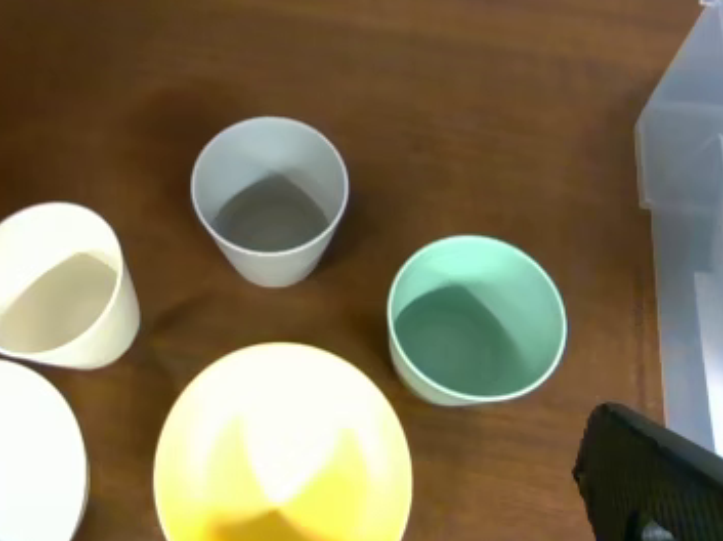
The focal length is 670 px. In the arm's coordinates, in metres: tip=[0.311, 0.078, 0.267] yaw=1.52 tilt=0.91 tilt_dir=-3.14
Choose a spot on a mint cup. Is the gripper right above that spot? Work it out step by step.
Mint cup: at (476, 308)
Where the gripper would land: (299, 509)
Offset right in the picture ≈ 0.099 m
Offset up in the picture ≈ 0.102 m
Picture right, in the arm's axes = (cos(yaw), sin(yaw)) = (cos(1.52), sin(1.52)) = (0.051, 0.999)
Picture up, in the arm's axes = (-sin(yaw), cos(yaw)) = (-0.999, 0.051)
Move = offset right × picture right + offset up × picture up = 0.099 × (0.051, 0.999) + 0.102 × (-0.999, 0.051) = (-0.097, 0.104) m
Target = tip + move = (0.311, 0.078) + (-0.097, 0.104) = (0.214, 0.182) m
Length of the move = √((-0.097)² + 0.104²) = 0.142 m
Lined up (within 0.02 m)? 0.142 ≥ 0.02, so no
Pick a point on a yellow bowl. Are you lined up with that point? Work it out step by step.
Yellow bowl: at (283, 480)
Where the gripper would land: (299, 509)
Offset right in the picture ≈ -0.008 m
Offset up in the picture ≈ 0.014 m
Picture right, in the arm's axes = (cos(yaw), sin(yaw)) = (cos(1.52), sin(1.52)) = (0.051, 0.999)
Picture up, in the arm's axes = (-sin(yaw), cos(yaw)) = (-0.999, 0.051)
Move = offset right × picture right + offset up × picture up = -0.008 × (0.051, 0.999) + 0.014 × (-0.999, 0.051) = (-0.014, -0.007) m
Target = tip + move = (0.311, 0.078) + (-0.014, -0.007) = (0.297, 0.071) m
Length of the move = √((-0.014)² + (-0.007)²) = 0.016 m
Lined up (within 0.02 m)? 0.016 < 0.02, so yes
